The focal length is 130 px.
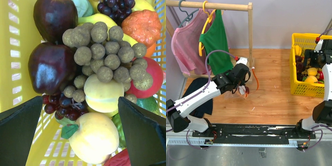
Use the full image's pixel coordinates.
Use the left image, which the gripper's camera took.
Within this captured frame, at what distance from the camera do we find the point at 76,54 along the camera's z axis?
0.583 feet

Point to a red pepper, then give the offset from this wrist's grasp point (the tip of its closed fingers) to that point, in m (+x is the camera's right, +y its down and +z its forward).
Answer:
(122, 160), offset (0.065, 0.100, 0.055)

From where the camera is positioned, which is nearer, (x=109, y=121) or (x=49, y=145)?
(x=109, y=121)

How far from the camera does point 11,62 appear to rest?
0.176 meters

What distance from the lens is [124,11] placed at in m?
0.280

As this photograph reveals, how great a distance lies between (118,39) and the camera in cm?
18.0

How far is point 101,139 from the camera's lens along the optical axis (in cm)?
19.8

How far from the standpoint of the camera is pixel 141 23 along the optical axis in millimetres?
257

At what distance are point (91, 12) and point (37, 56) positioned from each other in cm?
16.4

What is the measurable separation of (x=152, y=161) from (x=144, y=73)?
4.89 inches

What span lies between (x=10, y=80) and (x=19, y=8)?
101 mm

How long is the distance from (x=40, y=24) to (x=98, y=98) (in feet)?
0.497

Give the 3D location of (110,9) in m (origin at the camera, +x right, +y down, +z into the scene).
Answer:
(0.056, -0.148, 0.268)

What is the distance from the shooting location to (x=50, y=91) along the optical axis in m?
0.205

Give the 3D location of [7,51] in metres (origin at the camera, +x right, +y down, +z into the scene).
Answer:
(-0.094, -0.039, 0.166)

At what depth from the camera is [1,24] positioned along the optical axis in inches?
6.13

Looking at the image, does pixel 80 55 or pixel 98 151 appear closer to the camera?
pixel 80 55

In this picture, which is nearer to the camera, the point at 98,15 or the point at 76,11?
the point at 76,11
